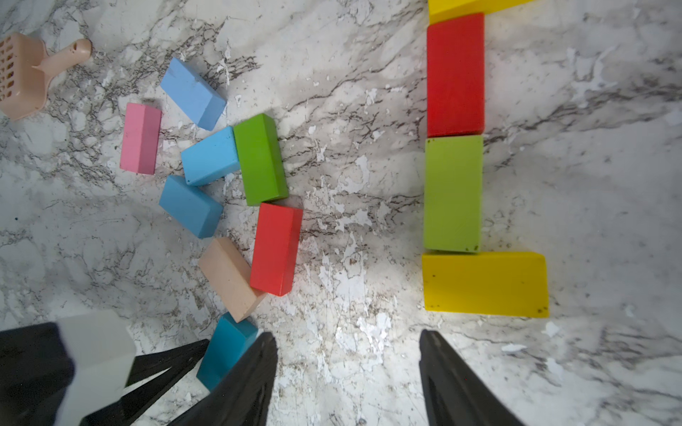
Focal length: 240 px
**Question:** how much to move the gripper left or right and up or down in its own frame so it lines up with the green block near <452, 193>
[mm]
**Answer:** Go 61 mm right and 36 mm up.

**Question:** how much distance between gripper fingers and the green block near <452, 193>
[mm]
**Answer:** I estimate 95 mm.

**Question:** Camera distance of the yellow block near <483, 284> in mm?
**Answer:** Its depth is about 130 mm.

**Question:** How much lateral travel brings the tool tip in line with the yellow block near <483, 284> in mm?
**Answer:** Around 76 mm right.

